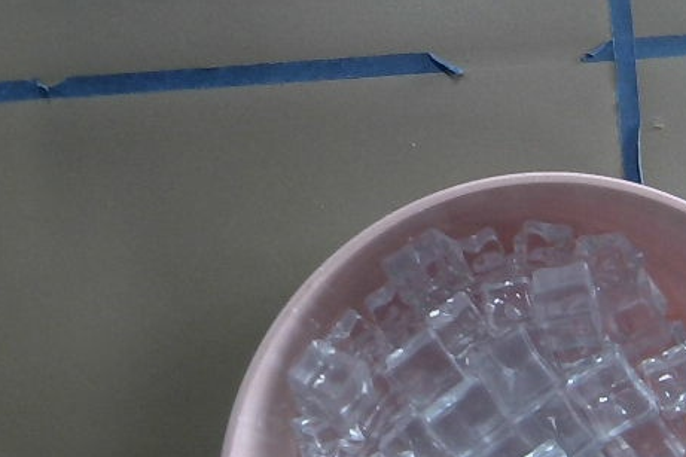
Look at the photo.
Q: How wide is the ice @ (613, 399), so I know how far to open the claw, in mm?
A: around 23 millimeters
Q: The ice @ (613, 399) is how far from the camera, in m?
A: around 0.244 meters
